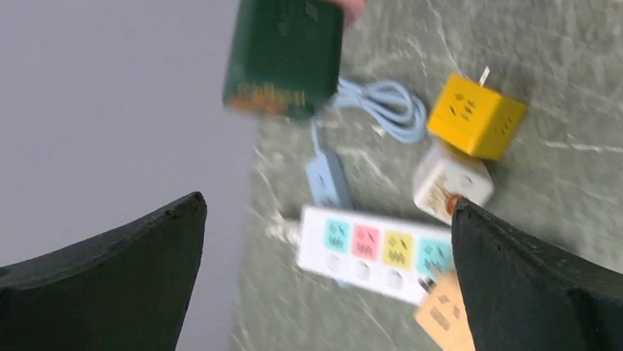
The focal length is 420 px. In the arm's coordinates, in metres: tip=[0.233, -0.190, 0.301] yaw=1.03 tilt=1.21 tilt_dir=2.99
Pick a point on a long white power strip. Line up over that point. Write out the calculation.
Long white power strip: pixel (377, 248)
Spot straight below the gripper: (580, 215)
Offset right in the picture ≈ -0.189 m
Offset up in the picture ≈ -0.035 m
Picture right, in the arm's axes = (cos(yaw), sin(yaw)) = (cos(1.03), sin(1.03)) = (0.515, 0.857)
Picture up, in the arm's axes = (-sin(yaw), cos(yaw)) = (-0.857, 0.515)
Move = offset right × picture right + offset up × picture up = -0.189 × (0.515, 0.857) + (-0.035) × (-0.857, 0.515) = (-0.067, -0.180) m
New position = tip + move = (0.233, -0.190) + (-0.067, -0.180) = (0.166, -0.370) m
Distance to move = √((-0.067)² + (-0.180)²) = 0.192 m
Lined up before the move (within 0.02 m)? 0.192 ≥ 0.02, so no
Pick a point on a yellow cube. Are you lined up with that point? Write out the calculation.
Yellow cube: pixel (475, 117)
Spot straight below the gripper: (580, 215)
Offset right in the picture ≈ -0.062 m
Offset up in the picture ≈ 0.085 m
Picture right, in the arm's axes = (cos(yaw), sin(yaw)) = (cos(1.03), sin(1.03)) = (0.515, 0.857)
Picture up, in the arm's axes = (-sin(yaw), cos(yaw)) = (-0.857, 0.515)
Move = offset right × picture right + offset up × picture up = -0.062 × (0.515, 0.857) + 0.085 × (-0.857, 0.515) = (-0.105, -0.009) m
New position = tip + move = (0.233, -0.190) + (-0.105, -0.009) = (0.128, -0.199) m
Distance to move = √((-0.105)² + (-0.009)²) = 0.105 m
Lined up (within 0.02 m)? 0.105 ≥ 0.02, so no
